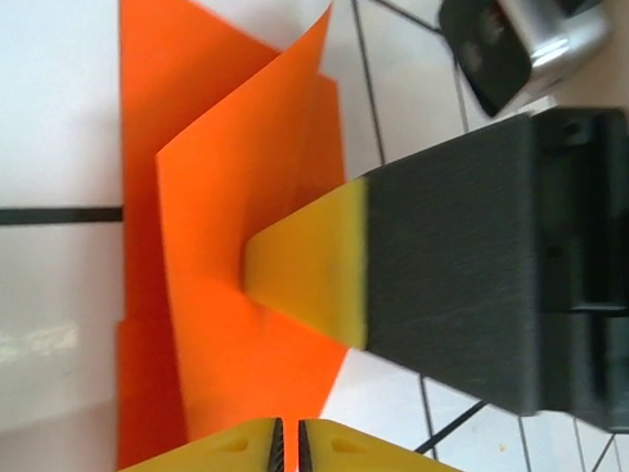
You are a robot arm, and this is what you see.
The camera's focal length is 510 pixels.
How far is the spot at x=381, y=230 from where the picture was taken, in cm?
Around 10.3 cm
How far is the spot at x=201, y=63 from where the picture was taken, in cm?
Around 15.0 cm
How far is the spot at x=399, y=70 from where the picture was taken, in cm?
Around 25.0 cm
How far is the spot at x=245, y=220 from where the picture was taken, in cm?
Around 14.5 cm
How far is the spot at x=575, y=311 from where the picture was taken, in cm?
Around 10.6 cm
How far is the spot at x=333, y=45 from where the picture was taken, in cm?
Around 20.9 cm
